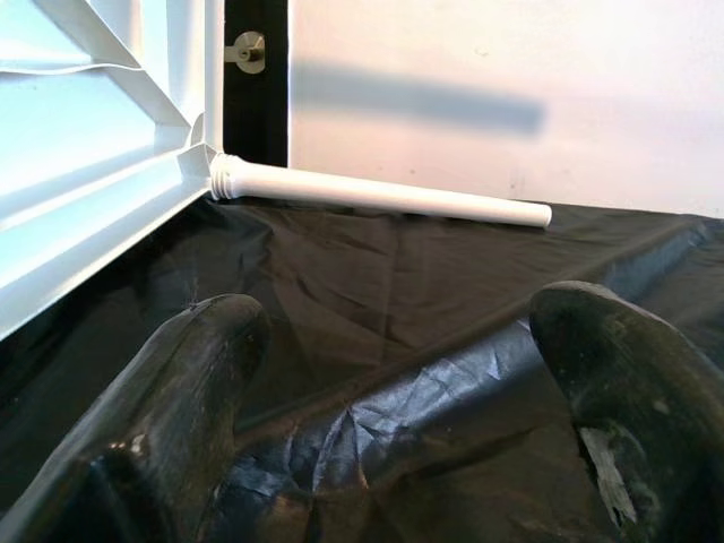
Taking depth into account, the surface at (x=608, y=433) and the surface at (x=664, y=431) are 1.2 cm apart.
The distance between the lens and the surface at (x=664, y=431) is 6.2 cm.
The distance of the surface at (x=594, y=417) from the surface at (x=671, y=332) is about 1.9 cm.
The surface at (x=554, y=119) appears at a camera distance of 64.0 cm.
